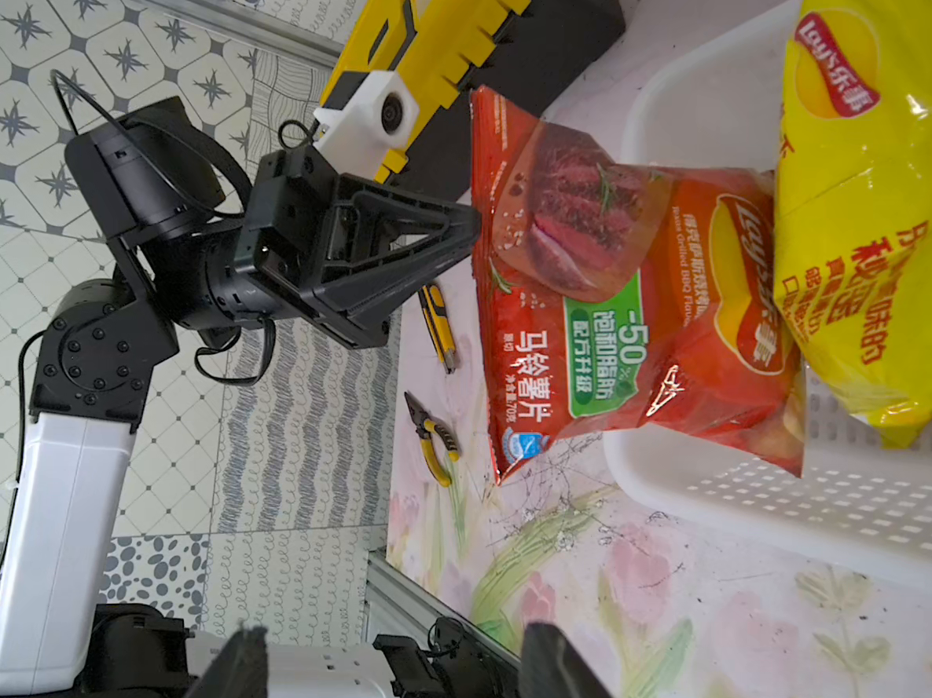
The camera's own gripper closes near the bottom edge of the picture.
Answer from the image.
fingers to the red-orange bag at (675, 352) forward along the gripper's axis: 15.7cm.
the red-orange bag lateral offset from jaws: Right by 13.1cm.
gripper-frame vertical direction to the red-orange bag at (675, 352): Down.
